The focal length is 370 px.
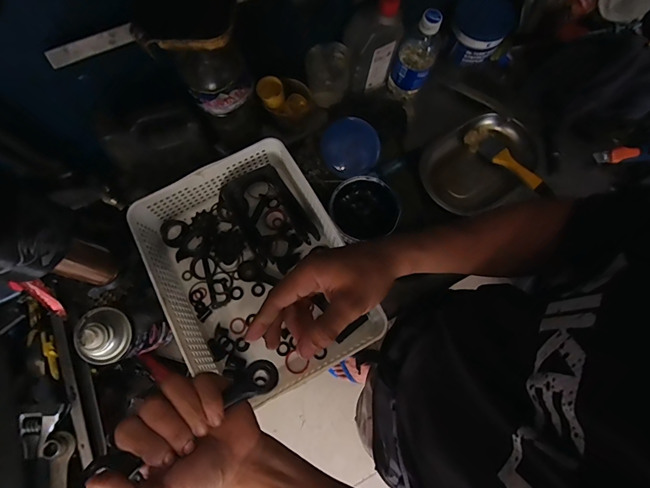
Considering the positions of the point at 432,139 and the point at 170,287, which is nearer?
the point at 170,287

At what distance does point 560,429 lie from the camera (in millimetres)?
232

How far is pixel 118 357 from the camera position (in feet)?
1.41

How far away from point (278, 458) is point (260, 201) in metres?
0.38

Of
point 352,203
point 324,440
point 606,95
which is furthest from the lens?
point 324,440

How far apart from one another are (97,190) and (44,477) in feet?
1.28

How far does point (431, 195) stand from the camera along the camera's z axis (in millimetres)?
634

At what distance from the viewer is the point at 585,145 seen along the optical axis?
0.69 meters

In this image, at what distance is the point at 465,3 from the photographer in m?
0.66

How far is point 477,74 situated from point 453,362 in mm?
556

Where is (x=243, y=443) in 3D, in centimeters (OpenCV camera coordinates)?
(-7.2, 17.6, 32.7)

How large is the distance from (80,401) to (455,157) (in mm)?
688

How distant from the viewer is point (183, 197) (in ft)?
1.85

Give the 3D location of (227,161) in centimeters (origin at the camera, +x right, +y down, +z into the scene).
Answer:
(-14.5, -12.3, 54.9)

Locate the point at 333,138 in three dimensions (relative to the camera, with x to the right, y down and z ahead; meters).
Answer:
(0.014, -0.180, 0.633)

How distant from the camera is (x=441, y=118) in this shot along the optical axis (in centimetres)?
69.7

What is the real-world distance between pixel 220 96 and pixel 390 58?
12.42 inches

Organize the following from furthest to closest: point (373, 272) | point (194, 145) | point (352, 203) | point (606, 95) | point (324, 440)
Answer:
point (324, 440) → point (606, 95) → point (352, 203) → point (194, 145) → point (373, 272)

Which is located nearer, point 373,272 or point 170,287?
point 373,272

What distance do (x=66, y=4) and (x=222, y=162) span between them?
0.24 m

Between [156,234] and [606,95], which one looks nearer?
[156,234]

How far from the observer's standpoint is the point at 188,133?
49.5 centimetres

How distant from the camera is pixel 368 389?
2.054 feet
